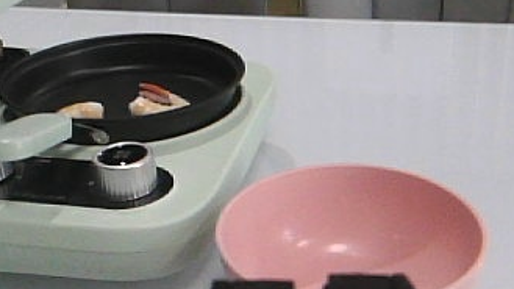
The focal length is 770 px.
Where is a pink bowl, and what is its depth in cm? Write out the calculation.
Pixel: (302, 225)
Edge pixels: (215, 234), (484, 249)
Apparent size = √((484 − 215)² + (249 − 234)²) = 269 px
Physical size ≈ 13.1 cm
Depth = focal length × physical size / apparent size = 770 × 13.1 / 269 = 37.5 cm
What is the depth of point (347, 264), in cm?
41.1
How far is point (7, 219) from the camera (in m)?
0.393
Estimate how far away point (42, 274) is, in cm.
40.9
